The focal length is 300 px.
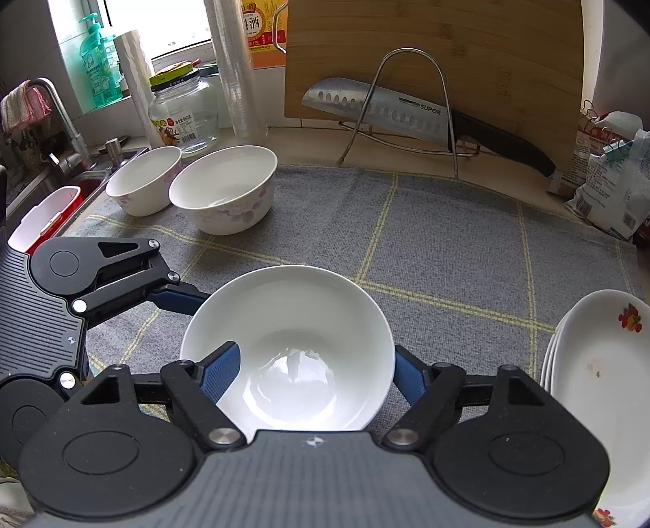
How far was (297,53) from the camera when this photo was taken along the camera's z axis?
292 millimetres

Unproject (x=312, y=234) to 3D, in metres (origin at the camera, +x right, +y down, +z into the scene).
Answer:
(-0.002, -0.040, 0.277)

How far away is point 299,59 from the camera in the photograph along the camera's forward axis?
29.6 cm

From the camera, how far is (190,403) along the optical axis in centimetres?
6.7

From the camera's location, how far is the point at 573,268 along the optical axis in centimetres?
21.7

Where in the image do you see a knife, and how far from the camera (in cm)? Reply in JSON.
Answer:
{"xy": [386, 110], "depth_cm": 28.9}

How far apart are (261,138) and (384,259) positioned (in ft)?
0.943

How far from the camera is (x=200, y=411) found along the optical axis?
64mm

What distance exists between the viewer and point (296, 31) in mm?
276

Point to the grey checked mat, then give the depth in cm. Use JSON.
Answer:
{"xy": [447, 244], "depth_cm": 25.4}

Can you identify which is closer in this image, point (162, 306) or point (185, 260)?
point (162, 306)

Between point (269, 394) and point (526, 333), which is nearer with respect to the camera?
point (269, 394)

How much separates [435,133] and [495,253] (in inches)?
5.72

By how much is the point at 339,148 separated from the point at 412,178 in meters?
0.122

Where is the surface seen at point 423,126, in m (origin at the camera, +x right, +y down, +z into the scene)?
(0.118, -0.164, 0.282)

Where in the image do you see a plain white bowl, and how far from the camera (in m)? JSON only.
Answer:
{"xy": [293, 325], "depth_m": 0.173}

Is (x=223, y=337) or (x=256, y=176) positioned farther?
(x=256, y=176)

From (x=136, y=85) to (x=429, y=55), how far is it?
46.8 cm

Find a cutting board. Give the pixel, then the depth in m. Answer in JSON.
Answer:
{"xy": [488, 61], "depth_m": 0.217}

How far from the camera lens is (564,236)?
0.243m

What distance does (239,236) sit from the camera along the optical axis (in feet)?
0.946
